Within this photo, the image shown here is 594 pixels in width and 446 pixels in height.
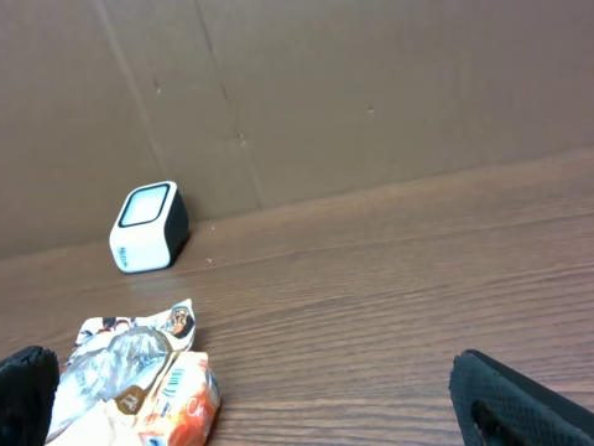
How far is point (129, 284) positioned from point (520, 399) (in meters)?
0.545

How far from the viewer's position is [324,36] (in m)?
0.535

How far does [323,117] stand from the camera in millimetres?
586

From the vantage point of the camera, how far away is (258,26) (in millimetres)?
537

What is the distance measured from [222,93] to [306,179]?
0.594 ft

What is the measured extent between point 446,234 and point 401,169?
17.4 cm

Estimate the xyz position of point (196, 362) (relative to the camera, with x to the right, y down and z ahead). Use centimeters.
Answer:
(-7.8, 10.7, 30.2)

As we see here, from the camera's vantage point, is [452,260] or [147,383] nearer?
[147,383]

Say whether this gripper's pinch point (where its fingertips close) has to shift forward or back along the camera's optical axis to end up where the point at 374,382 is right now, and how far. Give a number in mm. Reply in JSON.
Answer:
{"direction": "forward", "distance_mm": 216}

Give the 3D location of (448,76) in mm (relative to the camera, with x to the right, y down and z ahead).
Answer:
(198, -194, 546)

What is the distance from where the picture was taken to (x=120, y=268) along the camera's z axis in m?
0.560

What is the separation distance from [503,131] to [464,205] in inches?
5.52

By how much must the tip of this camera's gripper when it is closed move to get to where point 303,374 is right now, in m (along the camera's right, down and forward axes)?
(0.014, 0.091, 0.238)

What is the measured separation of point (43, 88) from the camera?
0.605m

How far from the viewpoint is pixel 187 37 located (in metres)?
0.550

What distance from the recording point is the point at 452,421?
0.887 feet

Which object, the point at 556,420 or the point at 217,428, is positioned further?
the point at 217,428

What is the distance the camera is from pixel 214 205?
2.206ft

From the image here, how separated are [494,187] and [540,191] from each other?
5.0cm

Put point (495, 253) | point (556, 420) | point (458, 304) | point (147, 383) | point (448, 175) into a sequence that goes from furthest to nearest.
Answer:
point (448, 175) → point (495, 253) → point (458, 304) → point (147, 383) → point (556, 420)

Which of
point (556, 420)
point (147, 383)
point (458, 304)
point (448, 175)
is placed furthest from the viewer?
point (448, 175)

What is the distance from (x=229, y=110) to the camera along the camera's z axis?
595 millimetres

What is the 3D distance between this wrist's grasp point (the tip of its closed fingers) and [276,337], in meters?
0.295

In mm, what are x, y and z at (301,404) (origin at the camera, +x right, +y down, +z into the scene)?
(3, 138, 307)

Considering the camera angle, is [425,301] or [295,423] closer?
[295,423]

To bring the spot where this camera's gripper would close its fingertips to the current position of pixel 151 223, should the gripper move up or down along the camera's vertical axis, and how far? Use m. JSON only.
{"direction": "up", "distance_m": 0.034}

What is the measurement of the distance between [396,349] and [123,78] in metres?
0.535
